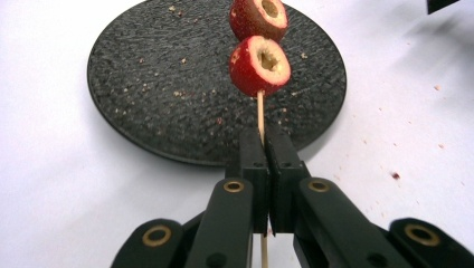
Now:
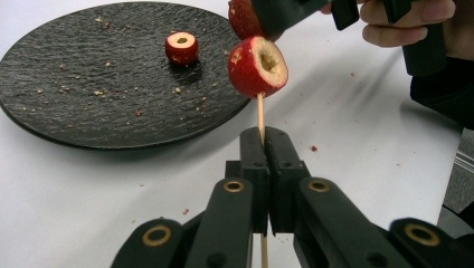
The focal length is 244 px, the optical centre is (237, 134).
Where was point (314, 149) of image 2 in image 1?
[396, 176]
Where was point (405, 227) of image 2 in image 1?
on the gripper
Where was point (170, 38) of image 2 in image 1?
hidden
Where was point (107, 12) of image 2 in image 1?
[180, 0]
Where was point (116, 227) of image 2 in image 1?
hidden
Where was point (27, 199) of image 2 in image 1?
[121, 201]
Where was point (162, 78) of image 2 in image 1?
hidden
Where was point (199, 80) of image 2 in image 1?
hidden
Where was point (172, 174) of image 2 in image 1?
hidden
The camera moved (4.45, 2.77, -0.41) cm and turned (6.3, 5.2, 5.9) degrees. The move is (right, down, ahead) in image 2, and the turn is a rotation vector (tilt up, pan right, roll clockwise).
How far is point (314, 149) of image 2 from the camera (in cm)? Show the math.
In image 1: (396, 176)
Lens distortion: small
Without the rotation = (396, 176) rotated by (-6.3, -5.2, -5.9) degrees = (374, 186)
Shift in x = 374 - 314 = 60 px
Pixels from centre = 374 - 237 = 137 px
Depth = (focal length * move right - pixels from centre * move ahead) / shift = (244 * 4.45 - 137 * (-0.41)) / 60 = (1085.8 - (-56.17)) / 60 = 1141.97 / 60 = 19.0 cm
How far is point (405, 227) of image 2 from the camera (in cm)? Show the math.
In image 1: it moves with the camera, so can't triangulate
Depth ≈ 5.8 cm
